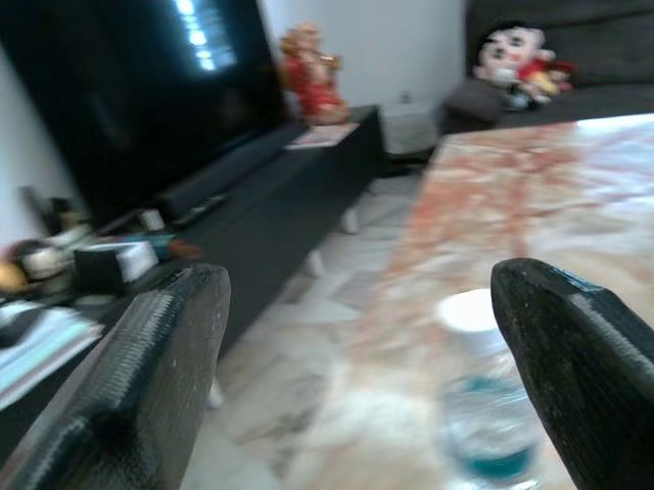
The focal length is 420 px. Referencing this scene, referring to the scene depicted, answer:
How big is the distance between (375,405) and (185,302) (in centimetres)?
28.3

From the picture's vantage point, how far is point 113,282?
0.878 m

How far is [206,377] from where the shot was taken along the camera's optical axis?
8.5cm

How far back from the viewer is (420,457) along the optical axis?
10.95 inches

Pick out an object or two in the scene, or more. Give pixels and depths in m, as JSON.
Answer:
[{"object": "bottle", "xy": [485, 430], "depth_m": 0.205}]

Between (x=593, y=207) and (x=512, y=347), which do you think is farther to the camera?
(x=593, y=207)

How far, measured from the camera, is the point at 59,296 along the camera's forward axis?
0.923 m

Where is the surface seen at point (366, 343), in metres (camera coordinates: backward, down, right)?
(-0.387, 0.097, 0.034)

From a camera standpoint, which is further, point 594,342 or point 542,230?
point 542,230

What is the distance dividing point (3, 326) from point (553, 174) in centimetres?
97.2

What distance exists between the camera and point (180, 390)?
6.9 centimetres

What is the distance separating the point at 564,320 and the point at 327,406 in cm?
29.3

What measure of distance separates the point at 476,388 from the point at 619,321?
14.8 cm

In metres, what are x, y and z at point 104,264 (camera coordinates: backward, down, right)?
(-0.877, 0.052, -0.482)

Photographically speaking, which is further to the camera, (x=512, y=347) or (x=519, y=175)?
(x=519, y=175)

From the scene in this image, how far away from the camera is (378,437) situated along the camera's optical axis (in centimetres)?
29.9

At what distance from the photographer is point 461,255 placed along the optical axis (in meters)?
0.476

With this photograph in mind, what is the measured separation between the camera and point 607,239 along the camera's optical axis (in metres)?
0.441
